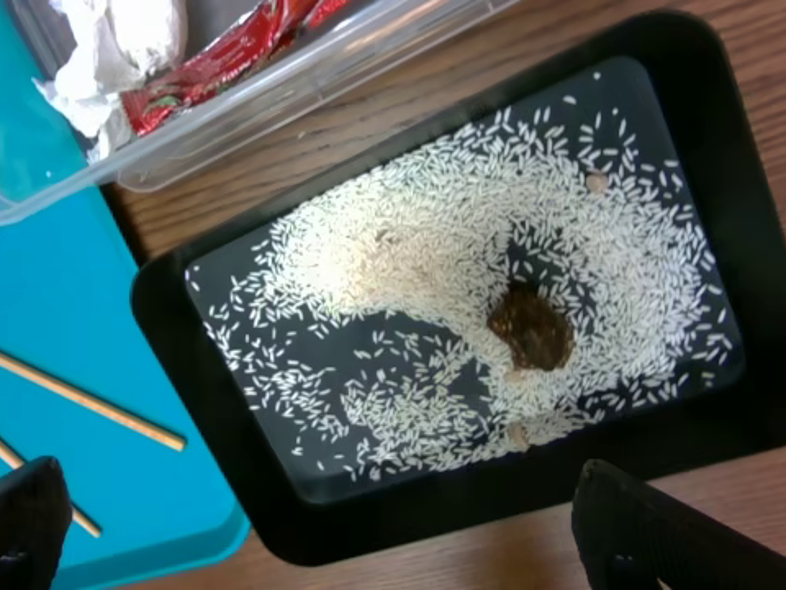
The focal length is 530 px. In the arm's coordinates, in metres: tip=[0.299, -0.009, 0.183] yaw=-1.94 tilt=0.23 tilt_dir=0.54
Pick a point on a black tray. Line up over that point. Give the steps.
Black tray: pixel (732, 423)
Spot straight below the gripper: (387, 259)
Offset right in the picture ≈ 0.166 m
Offset up in the picture ≈ -0.069 m
Picture right, in the arm's axes = (cos(yaw), sin(yaw)) = (cos(-1.94), sin(-1.94)) = (-0.361, -0.933)
Picture up, in the arm's axes = (-sin(yaw), cos(yaw)) = (0.933, -0.361)
Move = offset right × picture right + offset up × picture up = 0.166 × (-0.361, -0.933) + (-0.069) × (0.933, -0.361) = (-0.124, -0.130) m
Target = tip + move = (0.299, -0.009) + (-0.124, -0.130) = (0.175, -0.139) m
Length of the move = √((-0.124)² + (-0.130)²) = 0.180 m
Lined up before the move (within 0.02 m)? 0.180 ≥ 0.02, so no
